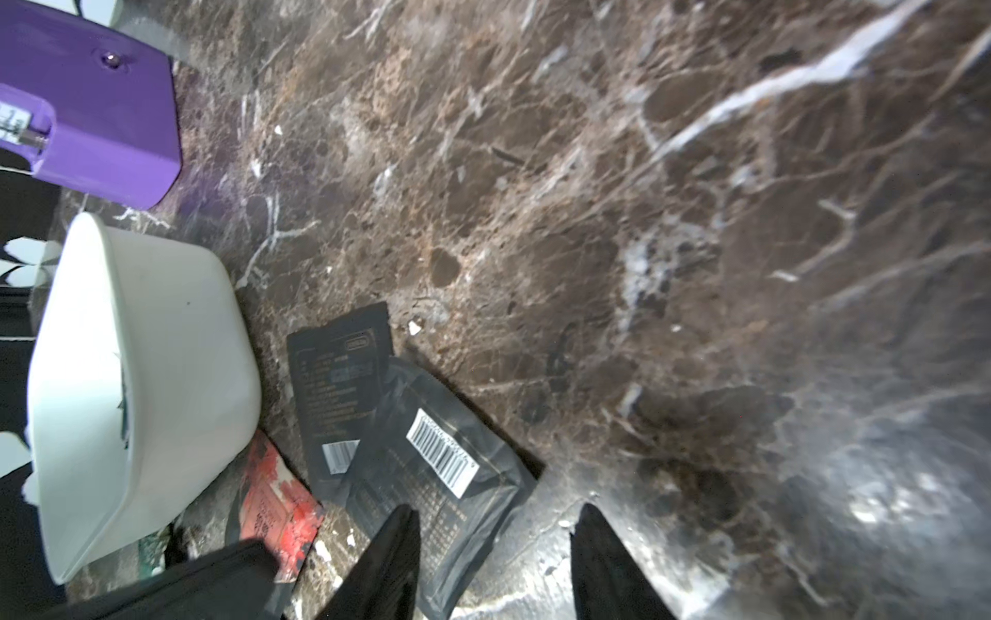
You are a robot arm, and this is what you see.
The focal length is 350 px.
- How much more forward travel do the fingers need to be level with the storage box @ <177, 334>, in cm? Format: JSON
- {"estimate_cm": 10.2}
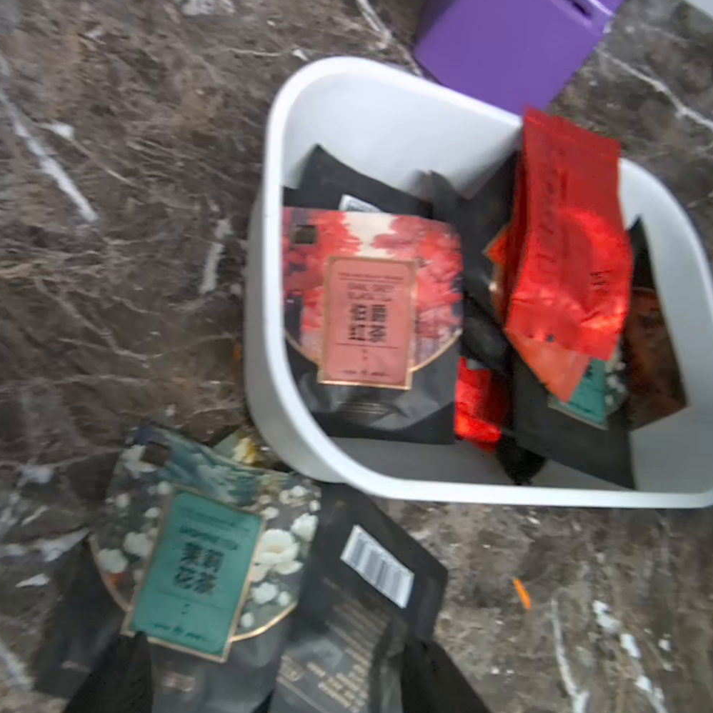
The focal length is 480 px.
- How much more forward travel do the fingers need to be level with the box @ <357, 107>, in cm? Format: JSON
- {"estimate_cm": 18.0}
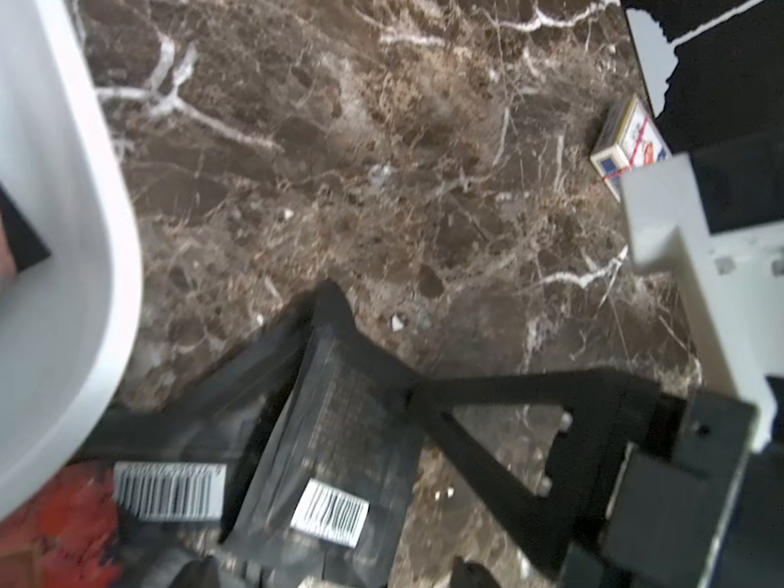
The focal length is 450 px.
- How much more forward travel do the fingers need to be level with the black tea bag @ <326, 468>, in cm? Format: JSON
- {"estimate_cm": 7.0}
